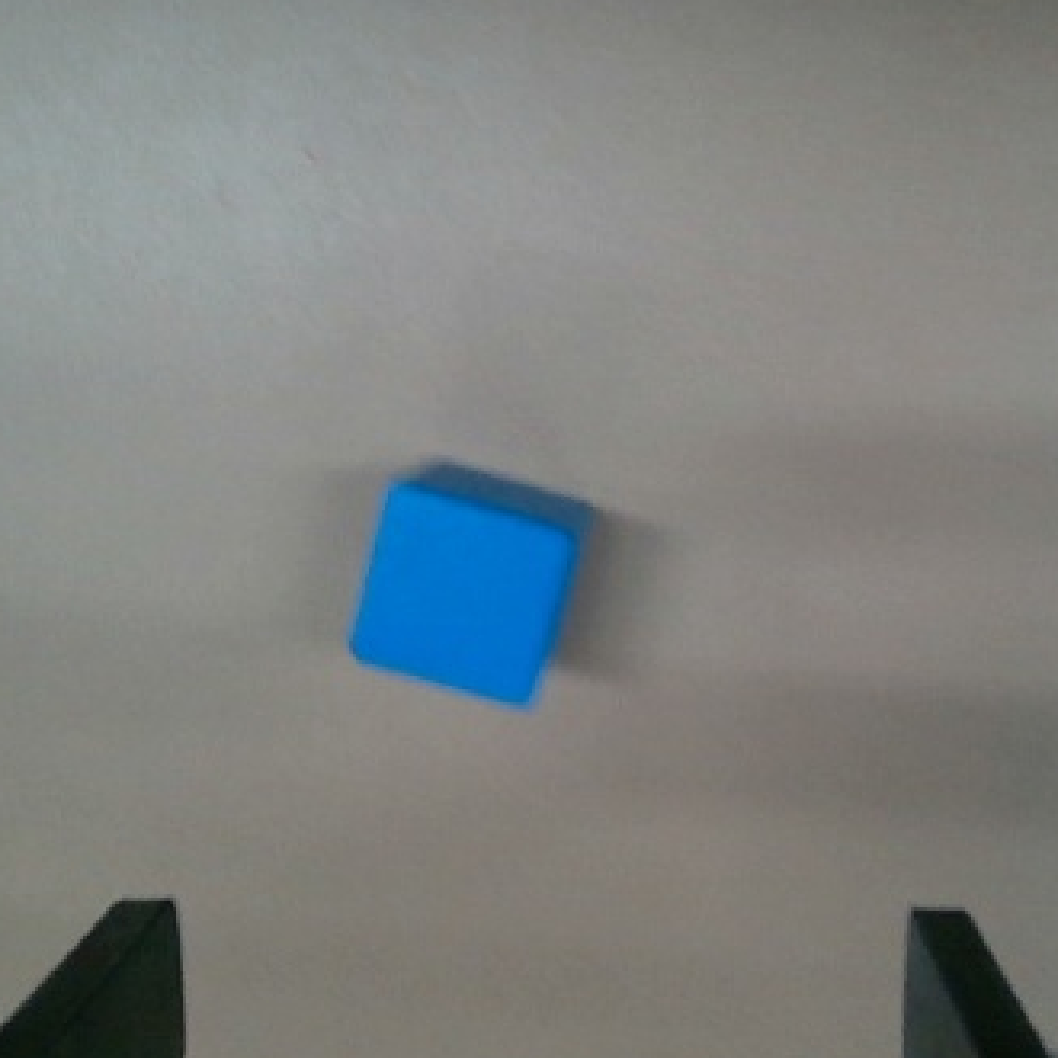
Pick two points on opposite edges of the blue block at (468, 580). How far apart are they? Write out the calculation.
Physical size ≈ 5.0 cm
Edge pixels: (373, 553), (561, 607)
Size in the image = √((561 - 373)² + (607 - 553)²) = 196 px
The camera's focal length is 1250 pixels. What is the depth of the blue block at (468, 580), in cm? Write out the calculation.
Depth = focal length × physical size / size in the image = 1250 × 5.0 / 196 = 31.9 cm
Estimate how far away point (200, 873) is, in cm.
39.1
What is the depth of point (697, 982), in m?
0.386
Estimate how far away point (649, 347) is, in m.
0.357
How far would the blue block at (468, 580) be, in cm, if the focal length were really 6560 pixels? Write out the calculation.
Depth = focal length × physical size / size in the image = 6560 × 5.0 / 196 = 167.3 cm
